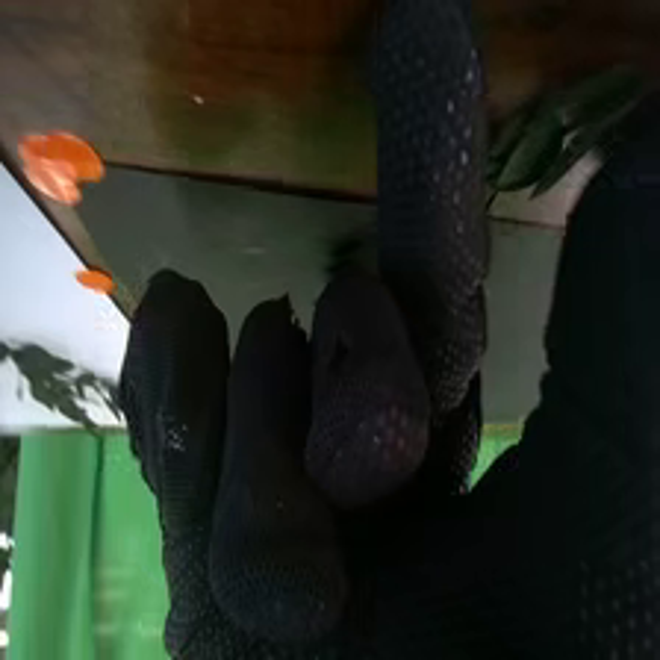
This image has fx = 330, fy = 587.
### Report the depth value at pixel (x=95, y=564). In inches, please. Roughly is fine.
44 in

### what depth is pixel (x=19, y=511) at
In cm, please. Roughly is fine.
110 cm

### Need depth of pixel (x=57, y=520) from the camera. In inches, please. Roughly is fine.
44 in

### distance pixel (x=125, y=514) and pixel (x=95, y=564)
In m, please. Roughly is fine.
0.12 m

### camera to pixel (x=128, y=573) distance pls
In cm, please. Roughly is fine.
115 cm

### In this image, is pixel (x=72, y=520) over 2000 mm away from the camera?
No

